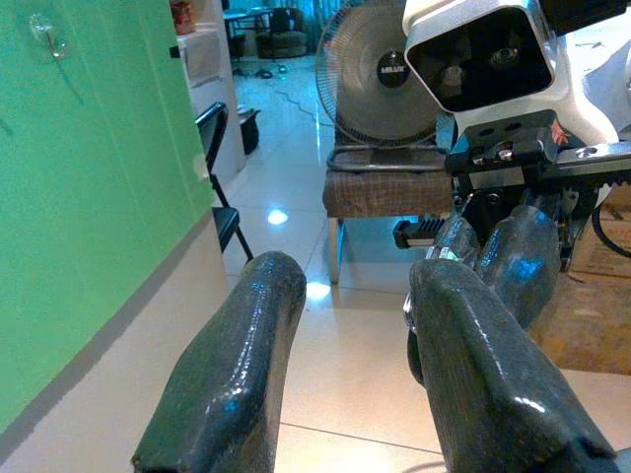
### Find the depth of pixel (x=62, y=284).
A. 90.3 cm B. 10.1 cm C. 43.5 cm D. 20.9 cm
C

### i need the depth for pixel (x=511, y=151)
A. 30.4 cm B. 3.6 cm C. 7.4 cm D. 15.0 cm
D

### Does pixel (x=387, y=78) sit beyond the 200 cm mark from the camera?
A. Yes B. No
B

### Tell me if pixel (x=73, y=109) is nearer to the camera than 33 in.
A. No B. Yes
B

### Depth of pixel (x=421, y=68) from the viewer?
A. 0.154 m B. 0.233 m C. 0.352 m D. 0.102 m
A

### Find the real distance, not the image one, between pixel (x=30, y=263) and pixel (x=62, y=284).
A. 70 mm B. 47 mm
B

